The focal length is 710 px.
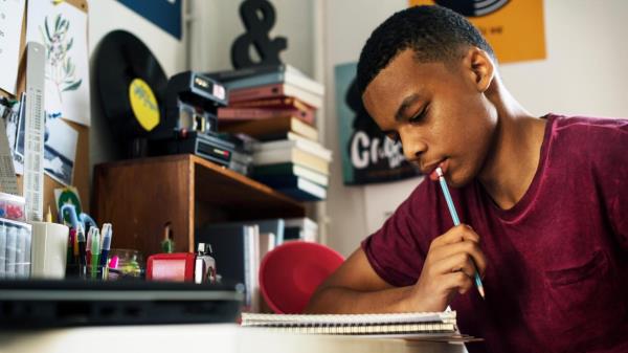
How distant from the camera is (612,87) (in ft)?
6.07

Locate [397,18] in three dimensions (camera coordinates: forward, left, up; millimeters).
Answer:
(1146, -134, 255)

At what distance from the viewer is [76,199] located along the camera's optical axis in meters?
1.42

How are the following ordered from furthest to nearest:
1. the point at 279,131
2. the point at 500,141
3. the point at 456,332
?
the point at 279,131, the point at 500,141, the point at 456,332

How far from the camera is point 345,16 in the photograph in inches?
85.7

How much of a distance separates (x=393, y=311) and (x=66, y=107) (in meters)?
0.81

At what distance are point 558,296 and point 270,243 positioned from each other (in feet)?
2.77

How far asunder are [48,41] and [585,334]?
1.11 meters

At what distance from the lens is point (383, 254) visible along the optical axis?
1.29 m

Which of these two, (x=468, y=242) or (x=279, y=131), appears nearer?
(x=468, y=242)

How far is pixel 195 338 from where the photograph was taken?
0.40m

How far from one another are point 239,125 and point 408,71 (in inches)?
36.6

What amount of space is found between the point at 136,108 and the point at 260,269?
457 mm

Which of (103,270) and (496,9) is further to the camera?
(496,9)

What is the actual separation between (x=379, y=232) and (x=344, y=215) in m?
0.76

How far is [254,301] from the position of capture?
65.7 inches

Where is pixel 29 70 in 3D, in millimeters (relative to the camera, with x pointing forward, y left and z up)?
(1286, 514, 191)

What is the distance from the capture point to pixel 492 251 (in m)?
1.16

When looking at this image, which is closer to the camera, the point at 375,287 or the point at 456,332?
the point at 456,332

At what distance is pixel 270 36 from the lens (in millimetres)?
2205

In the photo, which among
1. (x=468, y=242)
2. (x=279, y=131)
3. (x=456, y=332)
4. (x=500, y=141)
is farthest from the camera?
(x=279, y=131)

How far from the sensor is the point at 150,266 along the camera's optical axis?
1.10m

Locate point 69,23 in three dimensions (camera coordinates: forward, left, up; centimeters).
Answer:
(147, 51, 32)
